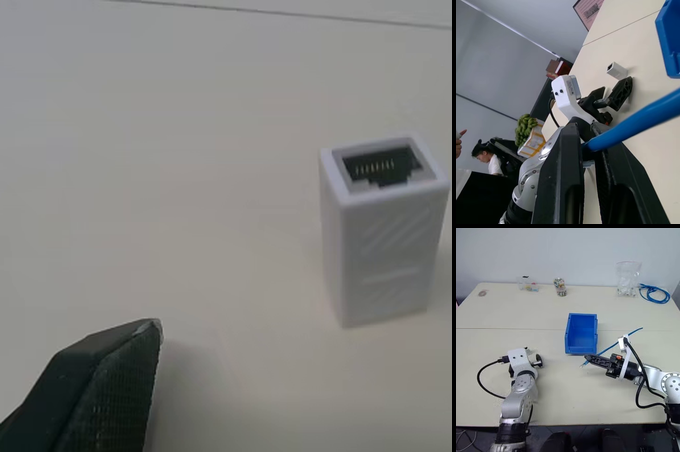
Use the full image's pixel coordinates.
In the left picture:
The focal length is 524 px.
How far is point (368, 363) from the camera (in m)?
0.113
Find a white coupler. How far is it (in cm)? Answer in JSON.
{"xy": [388, 226], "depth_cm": 10.0}
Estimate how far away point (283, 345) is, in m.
0.118
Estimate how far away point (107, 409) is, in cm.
7.3
